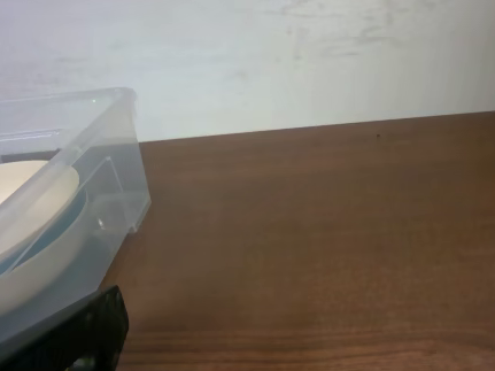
In the pointing direction, the distance still to close between the jaws and the container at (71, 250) is 0.169 metres.
With respect to the gripper tips, the lateral displacement of the container is 0.188 metres left.
